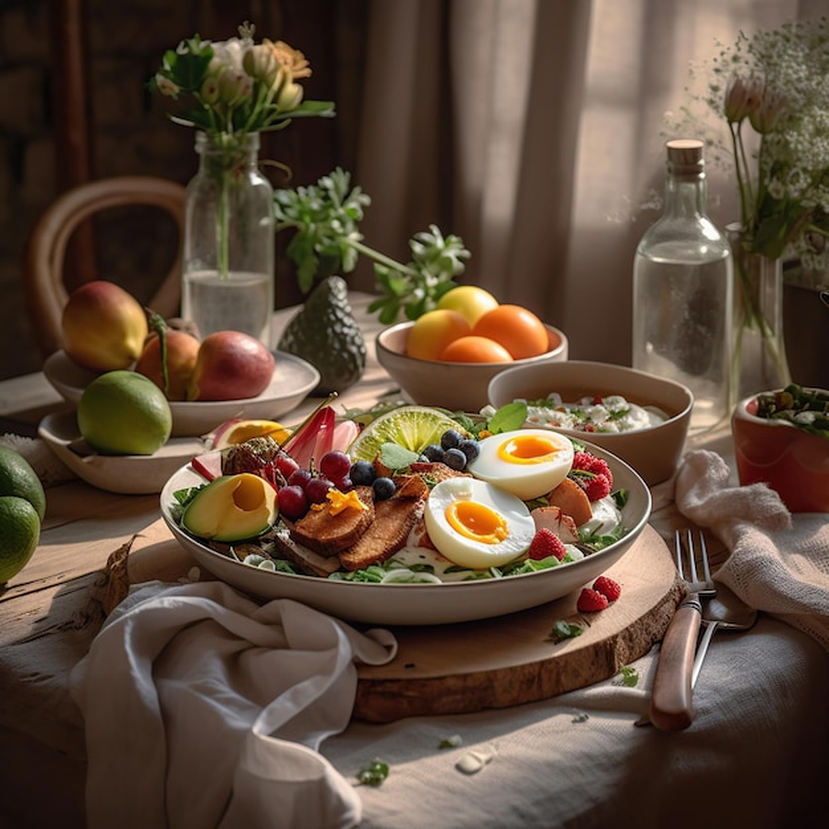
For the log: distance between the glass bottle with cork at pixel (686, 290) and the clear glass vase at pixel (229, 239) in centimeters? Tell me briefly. roughly 36.8 cm
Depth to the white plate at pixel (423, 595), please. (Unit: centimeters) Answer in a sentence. The camera is 95.4 cm from the white plate at pixel (423, 595).
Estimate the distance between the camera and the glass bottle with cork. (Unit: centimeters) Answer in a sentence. I'd estimate 131.5 cm.
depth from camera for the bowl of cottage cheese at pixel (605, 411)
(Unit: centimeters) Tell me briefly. Looks like 122.6 cm.
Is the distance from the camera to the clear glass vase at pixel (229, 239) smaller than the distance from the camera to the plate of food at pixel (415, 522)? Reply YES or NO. NO
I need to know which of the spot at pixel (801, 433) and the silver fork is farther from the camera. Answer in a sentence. It would be the spot at pixel (801, 433).
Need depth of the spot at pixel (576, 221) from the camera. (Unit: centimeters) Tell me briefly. About 181.4 cm from the camera.
